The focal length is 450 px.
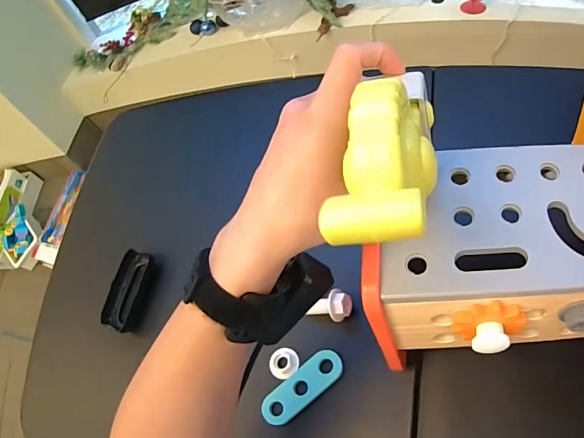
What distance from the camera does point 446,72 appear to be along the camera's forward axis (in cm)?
59.5

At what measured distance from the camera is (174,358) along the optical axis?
276mm

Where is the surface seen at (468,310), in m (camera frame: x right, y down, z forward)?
(0.123, 0.064, 0.294)

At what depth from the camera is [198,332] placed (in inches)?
10.55

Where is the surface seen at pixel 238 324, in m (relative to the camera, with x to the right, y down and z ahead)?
(-0.034, 0.063, 0.270)

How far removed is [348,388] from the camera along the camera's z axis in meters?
0.43

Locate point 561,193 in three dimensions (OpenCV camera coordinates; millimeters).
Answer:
(197, -23, 290)

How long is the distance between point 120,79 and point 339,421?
1.64m

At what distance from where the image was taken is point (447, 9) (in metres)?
1.21

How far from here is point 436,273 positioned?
0.30 metres

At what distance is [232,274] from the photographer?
0.26 metres

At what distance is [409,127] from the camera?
0.692 feet

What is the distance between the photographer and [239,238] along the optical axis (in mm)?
267
